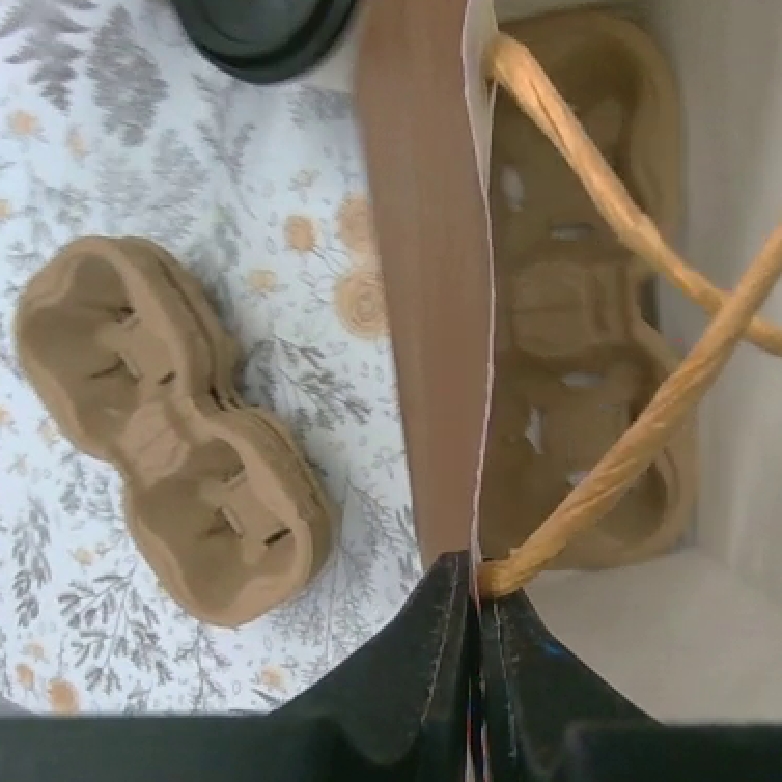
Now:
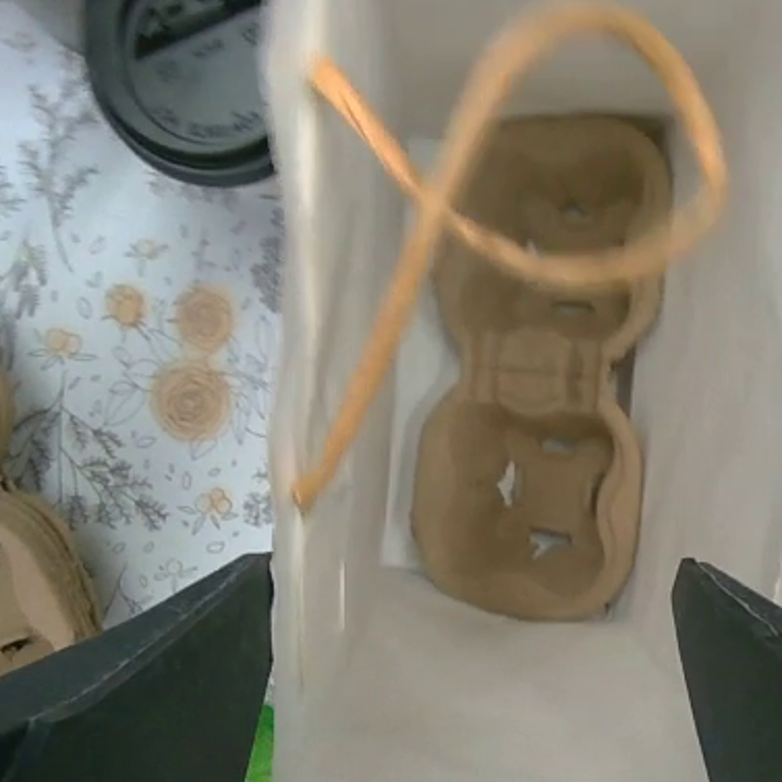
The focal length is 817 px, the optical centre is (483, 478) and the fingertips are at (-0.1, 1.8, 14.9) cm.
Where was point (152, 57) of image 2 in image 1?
out of view
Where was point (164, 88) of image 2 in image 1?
[240, 3]
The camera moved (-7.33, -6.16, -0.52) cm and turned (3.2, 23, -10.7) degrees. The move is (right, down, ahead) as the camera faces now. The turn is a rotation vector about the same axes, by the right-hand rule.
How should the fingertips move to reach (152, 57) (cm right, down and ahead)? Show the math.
In image 1: out of view, so can't triangulate
Estimated depth ≈ 27.1 cm
Right of the camera ≈ -11.1 cm
Down from the camera ≈ -14.2 cm
Offset = (right, down, depth) - fingertips = (-11.1, -14.2, 27.1) - (-0.1, 1.8, 14.9) = (-11.0, -16.0, 12.2) cm
If I closed now, would that point be between the fingertips? no
